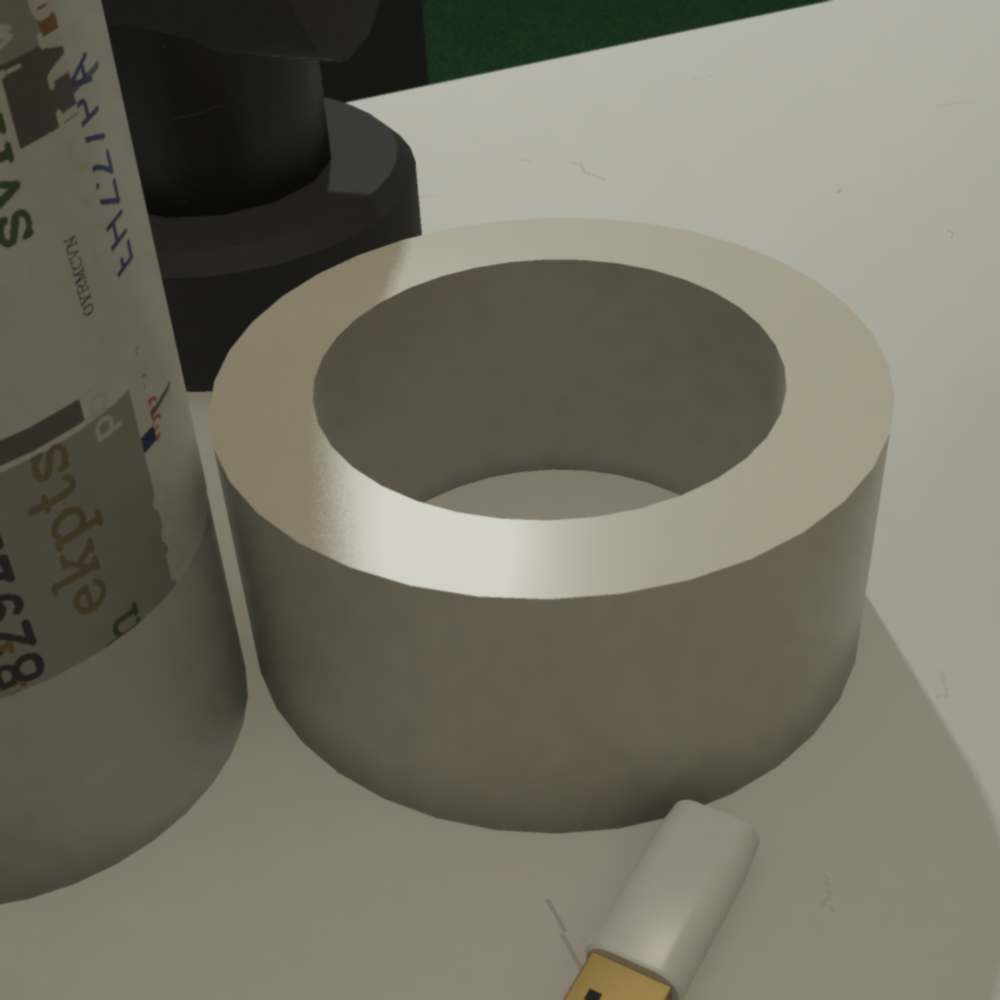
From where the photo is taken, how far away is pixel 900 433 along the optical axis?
294 mm

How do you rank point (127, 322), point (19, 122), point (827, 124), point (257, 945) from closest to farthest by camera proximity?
point (19, 122) < point (127, 322) < point (257, 945) < point (827, 124)

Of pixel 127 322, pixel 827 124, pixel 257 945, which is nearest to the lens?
pixel 127 322

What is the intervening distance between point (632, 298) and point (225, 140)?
0.325 ft

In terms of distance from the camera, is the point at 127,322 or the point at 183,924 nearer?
the point at 127,322

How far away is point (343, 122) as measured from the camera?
345mm

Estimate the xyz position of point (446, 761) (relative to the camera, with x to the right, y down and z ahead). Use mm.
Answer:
(-8, 39, 211)

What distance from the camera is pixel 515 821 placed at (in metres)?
0.216

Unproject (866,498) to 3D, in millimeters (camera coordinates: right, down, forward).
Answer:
(54, 0, 209)

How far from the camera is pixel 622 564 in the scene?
192 millimetres

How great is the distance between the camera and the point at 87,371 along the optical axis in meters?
0.176

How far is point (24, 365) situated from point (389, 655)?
2.56 inches

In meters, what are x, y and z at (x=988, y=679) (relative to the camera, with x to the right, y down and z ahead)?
(0.082, 0.030, 0.238)

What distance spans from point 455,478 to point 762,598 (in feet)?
0.326

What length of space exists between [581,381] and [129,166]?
115 mm

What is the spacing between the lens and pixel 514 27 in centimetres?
287.5

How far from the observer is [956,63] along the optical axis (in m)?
0.447

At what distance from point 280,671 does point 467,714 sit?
0.130 feet

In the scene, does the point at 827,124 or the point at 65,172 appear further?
the point at 827,124

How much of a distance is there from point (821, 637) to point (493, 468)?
9.2 centimetres

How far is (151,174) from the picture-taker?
0.303 m

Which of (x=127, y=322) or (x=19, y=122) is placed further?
(x=127, y=322)

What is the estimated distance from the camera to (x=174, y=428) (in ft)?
0.654
